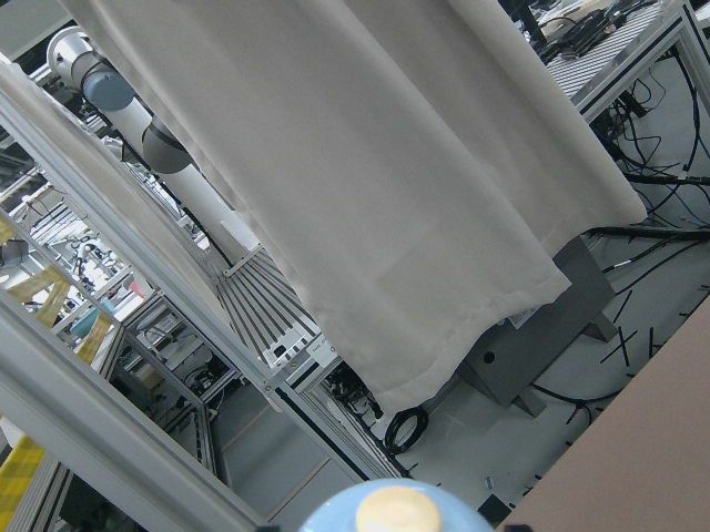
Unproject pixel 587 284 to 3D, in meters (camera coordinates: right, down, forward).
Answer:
(0.610, 0.043, 1.353)

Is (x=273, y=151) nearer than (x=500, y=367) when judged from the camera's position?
Yes

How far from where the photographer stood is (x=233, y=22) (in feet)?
2.725

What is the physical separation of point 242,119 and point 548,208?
62.4 centimetres

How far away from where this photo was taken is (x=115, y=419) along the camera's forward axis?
0.234 m

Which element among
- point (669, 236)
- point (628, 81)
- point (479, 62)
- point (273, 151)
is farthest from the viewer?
point (669, 236)

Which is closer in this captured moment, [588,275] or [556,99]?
[556,99]

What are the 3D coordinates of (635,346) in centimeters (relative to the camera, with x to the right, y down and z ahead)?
(75.0, 21.0, 137.8)

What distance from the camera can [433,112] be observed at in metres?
0.855

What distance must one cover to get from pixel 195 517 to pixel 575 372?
1387 millimetres

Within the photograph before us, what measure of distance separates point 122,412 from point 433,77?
83.3cm

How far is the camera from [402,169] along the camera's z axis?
2.967 ft

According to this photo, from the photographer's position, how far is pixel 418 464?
155.3cm

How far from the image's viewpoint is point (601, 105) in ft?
3.482

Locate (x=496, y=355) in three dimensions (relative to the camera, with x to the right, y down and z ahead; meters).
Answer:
(0.361, 0.223, 1.316)

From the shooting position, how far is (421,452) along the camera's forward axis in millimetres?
1592

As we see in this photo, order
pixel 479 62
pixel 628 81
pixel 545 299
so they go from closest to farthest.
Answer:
pixel 479 62 → pixel 545 299 → pixel 628 81

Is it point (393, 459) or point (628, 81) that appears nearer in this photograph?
point (628, 81)

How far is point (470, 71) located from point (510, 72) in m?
0.074

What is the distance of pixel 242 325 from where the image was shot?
127.9cm

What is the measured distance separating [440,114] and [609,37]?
558 millimetres

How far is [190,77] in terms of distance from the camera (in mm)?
814

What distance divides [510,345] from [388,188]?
62.9cm
